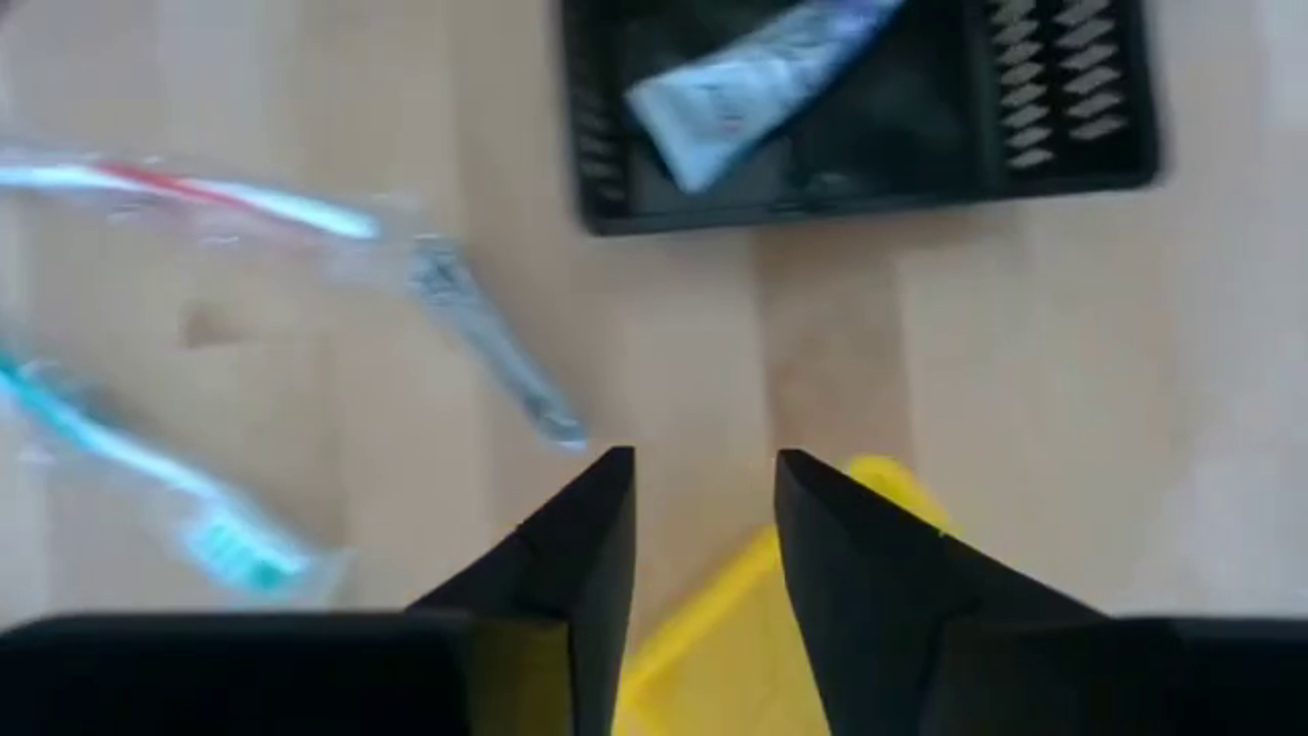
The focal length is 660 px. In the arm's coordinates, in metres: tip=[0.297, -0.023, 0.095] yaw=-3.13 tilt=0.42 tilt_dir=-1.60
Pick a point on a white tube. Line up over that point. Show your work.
White tube: pixel (716, 103)
Where the gripper would land: (678, 441)
Error right in the image ≈ 0.010 m
Error up in the image ≈ 0.105 m
Image right, in the arm's axes = (cos(yaw), sin(yaw)) = (cos(-3.13), sin(-3.13)) = (-1.000, -0.012)
Image up, in the arm's axes = (-sin(yaw), cos(yaw)) = (0.012, -1.000)
Move = error right * image right + error up * image up = 0.010 * (-1.000, -0.012) + 0.105 * (0.012, -1.000) = (-0.009, -0.105) m
Goal = tip + move = (0.297, -0.023) + (-0.009, -0.105) = (0.288, -0.128) m
Length of the move = sqrt((-0.009)^2 + (-0.105)^2) = 0.105 m
Lined up already (within 0.02 m)? 0.105 >= 0.02, so no
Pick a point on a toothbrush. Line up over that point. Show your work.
Toothbrush: pixel (442, 285)
Where the gripper would land: (678, 441)
Error right in the image ≈ -0.076 m
Error up in the image ≈ 0.050 m
Image right, in the arm's axes = (cos(yaw), sin(yaw)) = (cos(-3.13), sin(-3.13)) = (-1.000, -0.012)
Image up, in the arm's axes = (-sin(yaw), cos(yaw)) = (0.012, -1.000)
Move = error right * image right + error up * image up = -0.076 * (-1.000, -0.012) + 0.050 * (0.012, -1.000) = (0.077, -0.049) m
Goal = tip + move = (0.297, -0.023) + (0.077, -0.049) = (0.374, -0.072) m
Length of the move = sqrt(0.077^2 + (-0.049)^2) = 0.091 m
Lined up already (within 0.02 m)? 0.091 >= 0.02, so no
